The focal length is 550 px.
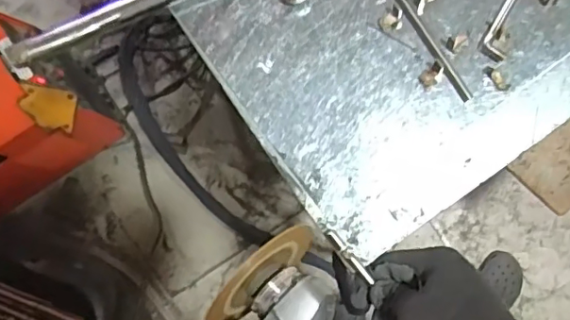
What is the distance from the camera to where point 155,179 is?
1.39 meters

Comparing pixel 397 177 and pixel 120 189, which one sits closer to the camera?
pixel 397 177

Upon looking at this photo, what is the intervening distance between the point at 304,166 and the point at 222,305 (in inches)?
5.91

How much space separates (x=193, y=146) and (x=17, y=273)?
1.481 feet

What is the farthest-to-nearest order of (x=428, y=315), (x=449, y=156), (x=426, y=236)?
(x=426, y=236), (x=449, y=156), (x=428, y=315)

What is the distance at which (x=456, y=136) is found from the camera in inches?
18.40

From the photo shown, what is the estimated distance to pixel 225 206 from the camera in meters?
1.41

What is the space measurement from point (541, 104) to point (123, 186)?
45.07 inches

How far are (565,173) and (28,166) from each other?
104.3cm

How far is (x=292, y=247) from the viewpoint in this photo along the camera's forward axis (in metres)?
0.40

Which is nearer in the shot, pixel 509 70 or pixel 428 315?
pixel 428 315

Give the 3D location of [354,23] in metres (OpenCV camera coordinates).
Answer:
(0.063, -0.119, 0.492)

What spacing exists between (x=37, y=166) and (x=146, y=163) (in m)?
0.22

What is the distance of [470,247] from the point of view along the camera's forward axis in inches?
51.43

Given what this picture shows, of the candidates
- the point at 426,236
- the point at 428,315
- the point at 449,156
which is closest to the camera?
the point at 428,315

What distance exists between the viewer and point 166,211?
138.7 cm

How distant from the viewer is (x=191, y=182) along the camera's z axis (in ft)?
4.61

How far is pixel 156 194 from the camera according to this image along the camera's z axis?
138.9cm

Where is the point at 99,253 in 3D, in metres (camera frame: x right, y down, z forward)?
(-0.429, 0.228, 1.424)

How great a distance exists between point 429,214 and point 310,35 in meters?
0.19

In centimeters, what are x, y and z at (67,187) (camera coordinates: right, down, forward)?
(-50.0, 7.1, 144.1)

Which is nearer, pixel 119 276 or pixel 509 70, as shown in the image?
pixel 509 70

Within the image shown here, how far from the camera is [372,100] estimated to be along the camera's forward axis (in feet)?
1.57
